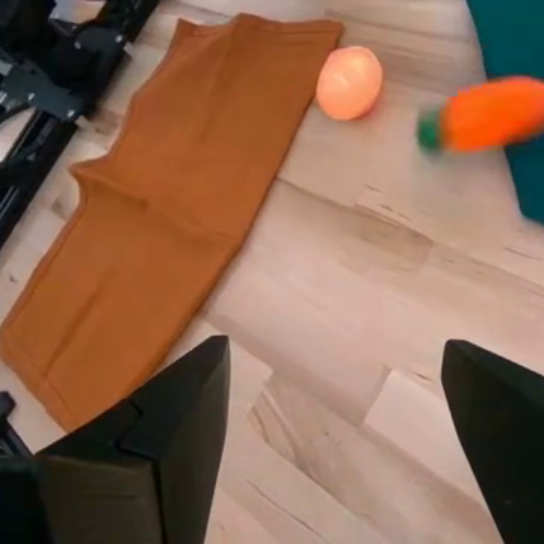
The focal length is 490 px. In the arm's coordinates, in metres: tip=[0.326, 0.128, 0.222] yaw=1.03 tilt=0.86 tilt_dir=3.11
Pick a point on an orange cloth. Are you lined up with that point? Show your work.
Orange cloth: at (176, 188)
Spot straight below the gripper: (491, 425)
Offset right in the image ≈ -0.256 m
Offset up in the image ≈ 0.231 m
Image right, in the arm's axes = (cos(yaw), sin(yaw)) = (cos(1.03), sin(1.03)) = (0.515, 0.857)
Image up, in the arm's axes = (-sin(yaw), cos(yaw)) = (-0.857, 0.515)
Move = offset right * image right + offset up * image up = -0.256 * (0.515, 0.857) + 0.231 * (-0.857, 0.515) = (-0.330, -0.100) m
New position = tip + move = (0.326, 0.128) + (-0.330, -0.100) = (-0.004, 0.028) m
Length of the move = sqrt((-0.330)^2 + (-0.100)^2) = 0.345 m
Lined up (within 0.02 m)? 0.345 >= 0.02, so no
